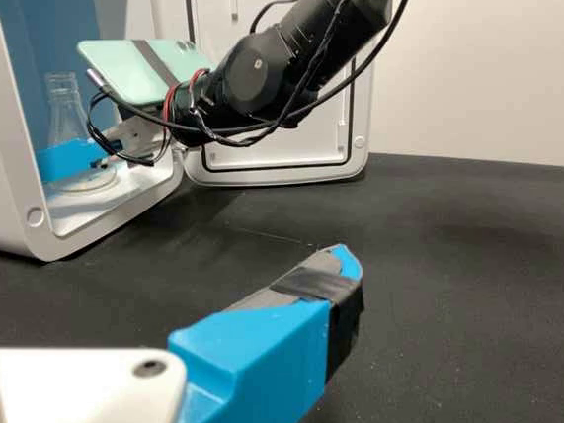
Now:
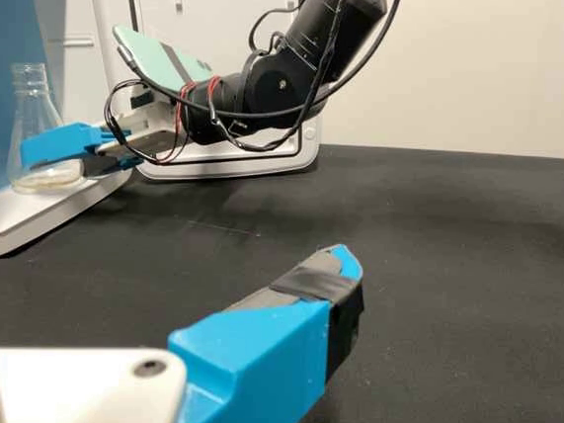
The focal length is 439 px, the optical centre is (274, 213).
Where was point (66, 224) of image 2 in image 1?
[119, 230]
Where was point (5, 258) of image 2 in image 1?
[66, 260]
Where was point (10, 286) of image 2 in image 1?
[72, 289]
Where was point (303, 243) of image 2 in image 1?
hidden
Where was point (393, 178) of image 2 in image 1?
[445, 189]
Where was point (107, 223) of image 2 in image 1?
[159, 229]
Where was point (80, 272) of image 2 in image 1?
[137, 277]
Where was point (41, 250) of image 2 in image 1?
[99, 254]
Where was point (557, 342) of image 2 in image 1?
out of view
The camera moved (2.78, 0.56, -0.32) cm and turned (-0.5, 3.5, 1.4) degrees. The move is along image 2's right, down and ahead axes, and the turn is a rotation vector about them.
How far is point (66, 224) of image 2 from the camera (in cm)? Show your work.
Match in image 1: (119, 230)
Lens distortion: small
Without the rotation = (119, 230) rotated by (0.5, -3.5, -1.4) degrees = (89, 231)
Shift in x = 89 - 66 = 23 px
Pixels from centre = 89 - 274 = -185 px
Depth = (focal length * move right - pixels from centre * move ahead) / shift = (439 * 2.78 - (-185) * (-0.32)) / 23 = (1220.42 - 59.2) / 23 = 1161.22 / 23 = 50.5 cm
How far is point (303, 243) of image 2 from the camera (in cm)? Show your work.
Match in image 1: hidden, so can't triangulate
Estimated depth ~ 45.9 cm
